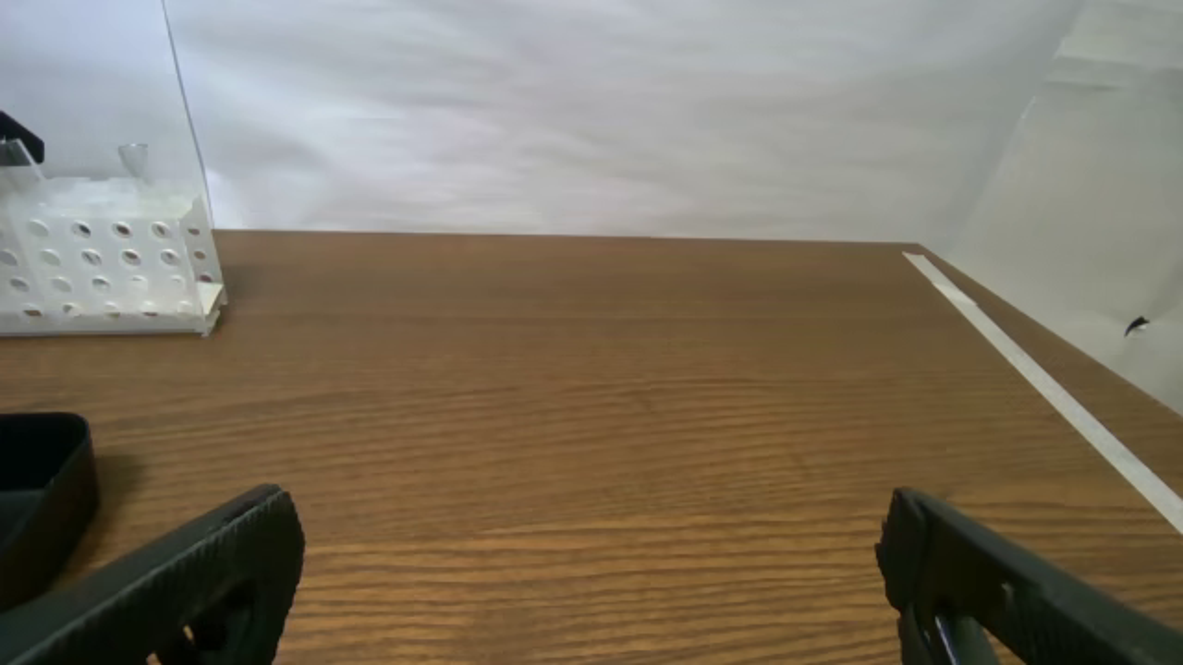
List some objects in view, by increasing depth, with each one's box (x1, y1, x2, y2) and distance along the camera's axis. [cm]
1. black plastic container: [0, 414, 98, 611]; 24.9 cm
2. white perforated basket: [0, 177, 226, 334]; 38.1 cm

